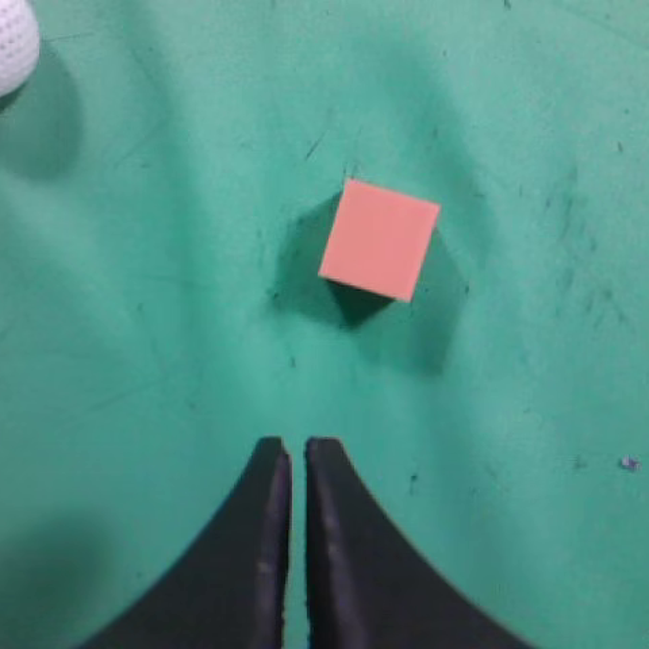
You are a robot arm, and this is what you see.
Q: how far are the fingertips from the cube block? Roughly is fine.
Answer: around 0.10 m
